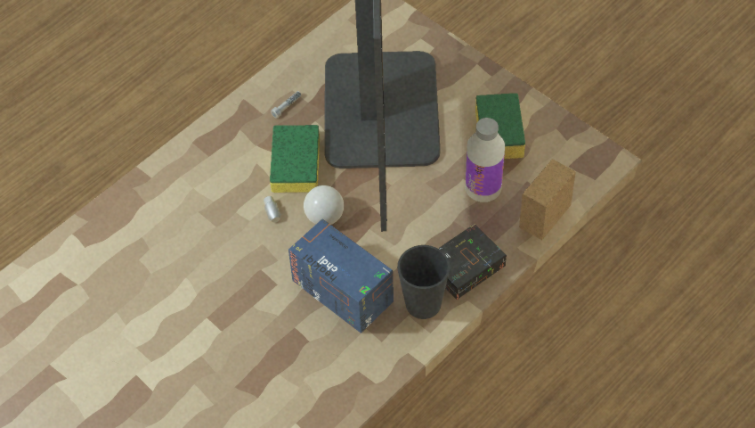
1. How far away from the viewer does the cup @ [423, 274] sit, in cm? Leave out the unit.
194
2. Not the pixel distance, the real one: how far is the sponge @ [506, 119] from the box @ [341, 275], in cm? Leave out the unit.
38
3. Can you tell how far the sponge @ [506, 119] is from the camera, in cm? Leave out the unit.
209
